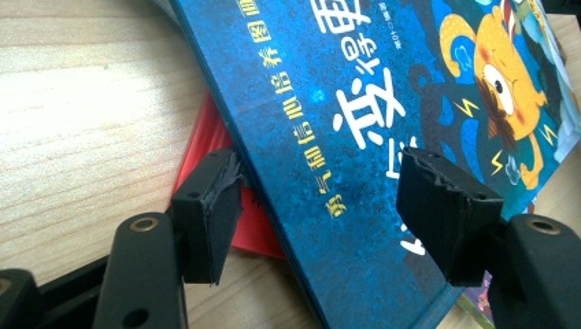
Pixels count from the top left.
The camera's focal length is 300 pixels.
Query: What is the distance between the camera and the red book @ (256, 226)?
Result: 3.9 inches
Query: Quick one: depth of the point at (378, 144)?
Result: 5.0 inches
Query: Find out if the point at (39, 163) is farther than 2 inches from the camera
Result: yes
Query: Could you estimate how far the point at (14, 177) is from the camera?
Result: 3.4 inches
Query: What's the 3D distance the point at (362, 250) to the red book @ (256, 226)?
Result: 1.6 inches
Query: how far the point at (410, 77) from the point at (378, 144)
Result: 2.2 inches
Query: how far the point at (39, 163) from the point at (32, 28)
Result: 1.7 inches
Query: Estimate the true distance between the point at (14, 177) and the point at (52, 32).
Result: 1.9 inches
